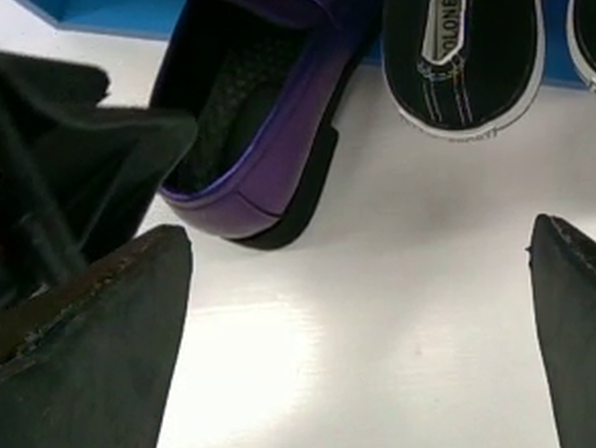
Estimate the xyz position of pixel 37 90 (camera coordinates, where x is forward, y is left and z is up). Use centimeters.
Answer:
(23.2, 7.3, 3.8)

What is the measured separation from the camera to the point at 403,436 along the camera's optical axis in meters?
0.452

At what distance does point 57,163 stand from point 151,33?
0.318 m

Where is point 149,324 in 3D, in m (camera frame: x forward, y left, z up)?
(0.129, 0.022, -0.015)

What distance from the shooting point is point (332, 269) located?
484mm

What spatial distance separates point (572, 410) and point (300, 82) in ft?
1.056

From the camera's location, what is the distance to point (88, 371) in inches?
4.12

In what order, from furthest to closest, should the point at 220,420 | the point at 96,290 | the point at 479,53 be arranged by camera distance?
the point at 220,420 → the point at 479,53 → the point at 96,290

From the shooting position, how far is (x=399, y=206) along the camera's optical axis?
0.478 m

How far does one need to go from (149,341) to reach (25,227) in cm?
12.7

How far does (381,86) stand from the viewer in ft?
1.628

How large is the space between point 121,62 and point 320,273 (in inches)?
8.27

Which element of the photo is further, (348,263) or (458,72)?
(348,263)

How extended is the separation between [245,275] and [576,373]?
392mm

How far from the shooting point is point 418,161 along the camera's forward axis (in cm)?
47.9

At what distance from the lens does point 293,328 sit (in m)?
0.484

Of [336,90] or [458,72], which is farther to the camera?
[336,90]

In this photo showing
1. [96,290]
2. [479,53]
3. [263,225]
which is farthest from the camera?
[263,225]

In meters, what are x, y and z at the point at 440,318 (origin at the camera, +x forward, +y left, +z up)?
(0.457, -0.081, -0.053)

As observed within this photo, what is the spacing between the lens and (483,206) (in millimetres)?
462

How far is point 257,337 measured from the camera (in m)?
0.490

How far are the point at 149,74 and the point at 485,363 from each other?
292 mm

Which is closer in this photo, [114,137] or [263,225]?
[114,137]
